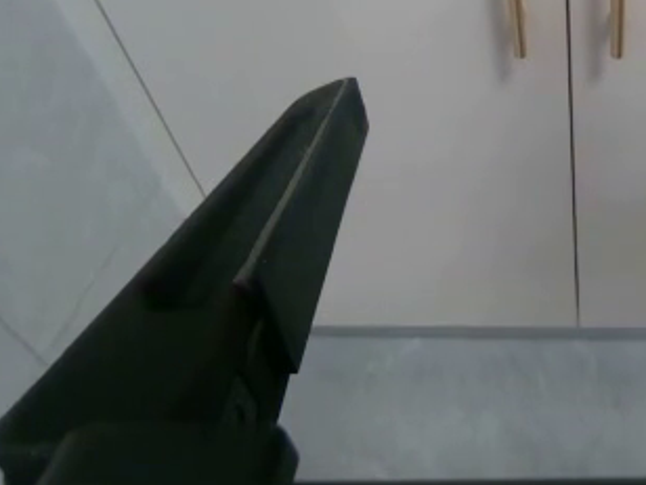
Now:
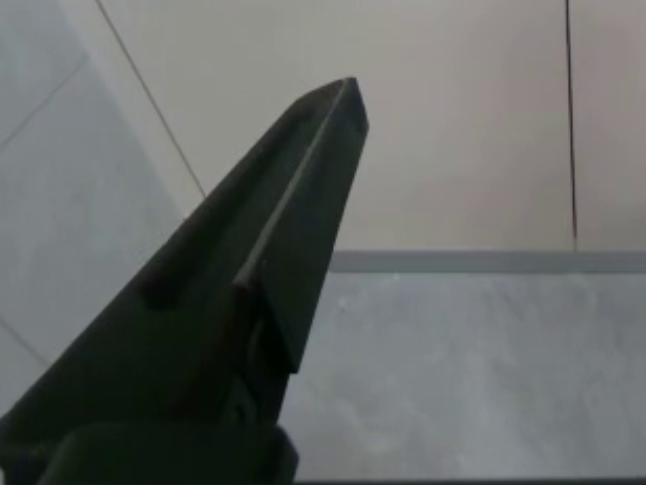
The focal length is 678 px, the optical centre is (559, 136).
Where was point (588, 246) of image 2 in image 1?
[589, 322]
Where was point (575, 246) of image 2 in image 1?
[578, 321]
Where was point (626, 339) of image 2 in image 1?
[622, 402]
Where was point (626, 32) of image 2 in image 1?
[622, 165]
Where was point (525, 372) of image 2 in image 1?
[533, 433]
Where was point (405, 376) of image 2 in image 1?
[427, 437]
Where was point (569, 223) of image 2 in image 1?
[572, 306]
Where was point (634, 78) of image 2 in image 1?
[629, 198]
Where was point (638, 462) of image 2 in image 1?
out of view
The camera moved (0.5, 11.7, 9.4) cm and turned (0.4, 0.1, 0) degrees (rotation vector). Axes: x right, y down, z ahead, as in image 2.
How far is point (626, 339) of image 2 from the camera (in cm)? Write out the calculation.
In image 1: (622, 402)
Lens distortion: small
With the camera's turn undone = (622, 402) rotated by (-0.4, -0.1, 0) degrees = (621, 407)
Parallax in y = 407 - 339 = 68 px
Pixels from centre = 407 - 136 = 271 px
Depth = (focal length · move down - pixels from centre · move ahead) / parallax = (678 · 11.7 - 271 · 9.4) / 68 = (7932.6 - 2547.4) / 68 = 5385.2 / 68 = 79.2 cm
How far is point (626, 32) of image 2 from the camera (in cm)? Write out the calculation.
In image 1: (622, 165)
Lens distortion: small
With the camera's turn undone = (622, 165) rotated by (-0.4, -0.1, 0) degrees = (621, 170)
Parallax in y = 170 - 32 = 138 px
Pixels from centre = 170 - 136 = 34 px
Depth = (focal length · move down - pixels from centre · move ahead) / parallax = (678 · 11.7 - 34 · 9.4) / 138 = (7932.6 - 319.6) / 138 = 7613 / 138 = 55.2 cm
